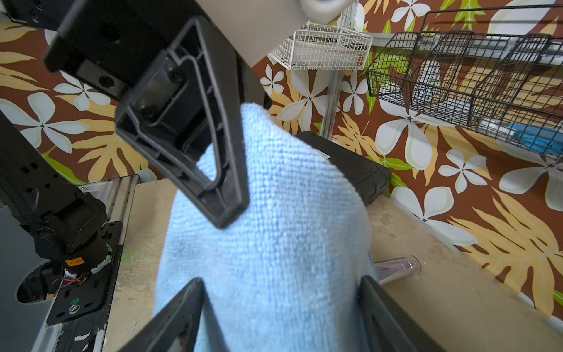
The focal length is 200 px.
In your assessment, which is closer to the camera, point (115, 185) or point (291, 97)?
point (115, 185)

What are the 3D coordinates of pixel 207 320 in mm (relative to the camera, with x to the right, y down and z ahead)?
(-32, 59, 86)

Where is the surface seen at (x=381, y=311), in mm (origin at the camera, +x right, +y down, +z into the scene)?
(39, 48, 75)

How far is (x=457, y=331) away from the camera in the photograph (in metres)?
0.34

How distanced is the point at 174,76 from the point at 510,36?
0.55 meters

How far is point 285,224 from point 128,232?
555mm

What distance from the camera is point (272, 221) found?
0.07 metres

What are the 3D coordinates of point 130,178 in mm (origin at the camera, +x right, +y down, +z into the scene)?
(-476, 9, 627)

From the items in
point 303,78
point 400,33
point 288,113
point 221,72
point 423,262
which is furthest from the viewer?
point 288,113

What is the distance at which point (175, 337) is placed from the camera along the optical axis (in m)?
0.07

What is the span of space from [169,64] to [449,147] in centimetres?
61.3

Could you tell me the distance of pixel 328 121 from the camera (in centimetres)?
84.9

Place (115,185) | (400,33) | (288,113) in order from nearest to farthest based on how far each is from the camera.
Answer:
(400,33) → (115,185) → (288,113)

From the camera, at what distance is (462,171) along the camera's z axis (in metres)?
0.47

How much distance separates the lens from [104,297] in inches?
13.88

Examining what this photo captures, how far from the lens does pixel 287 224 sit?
66mm

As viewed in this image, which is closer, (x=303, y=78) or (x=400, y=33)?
(x=400, y=33)

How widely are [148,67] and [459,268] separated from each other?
629mm

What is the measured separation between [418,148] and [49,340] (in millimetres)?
841

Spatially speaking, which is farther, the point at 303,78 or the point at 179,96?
the point at 303,78

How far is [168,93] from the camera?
0.10 m

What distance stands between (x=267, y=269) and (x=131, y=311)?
1.381 feet

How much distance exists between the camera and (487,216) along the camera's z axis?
0.44m
